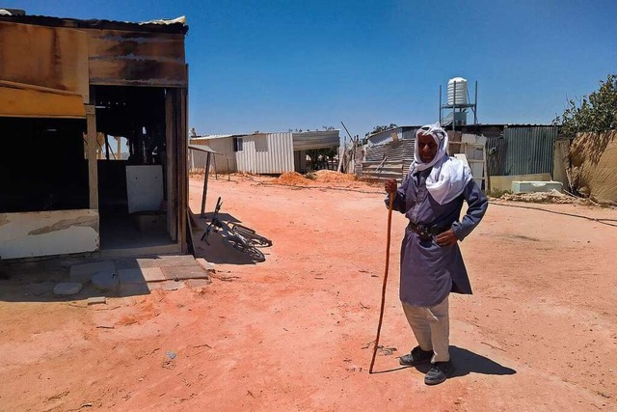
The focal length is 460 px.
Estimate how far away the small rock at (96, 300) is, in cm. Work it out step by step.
Edges: (86, 301), (106, 299)
True size ~ 22.6 cm
Apparent size = sqrt((106 - 86)**2 + (301 - 299)**2) = 20 px
Depth = focal length * true size / apparent size = 460 * 22.6 / 20 = 519.8 cm
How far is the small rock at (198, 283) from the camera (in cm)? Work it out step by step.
Edges: (185, 282), (210, 282)
True size ~ 32.9 cm
Apparent size = 210 - 185 = 25 px
Depth = focal length * true size / apparent size = 460 * 32.9 / 25 = 605.4 cm
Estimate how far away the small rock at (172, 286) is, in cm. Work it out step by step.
Edges: (160, 286), (184, 284)
True size ~ 30.4 cm
Apparent size = sqrt((184 - 160)**2 + (286 - 284)**2) = 24 px
Depth = focal length * true size / apparent size = 460 * 30.4 / 24 = 582.7 cm
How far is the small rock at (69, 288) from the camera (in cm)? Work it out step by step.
Edges: (53, 289), (82, 288)
True size ~ 34.7 cm
Apparent size = sqrt((82 - 53)**2 + (289 - 288)**2) = 29 px
Depth = focal length * true size / apparent size = 460 * 34.7 / 29 = 550.4 cm
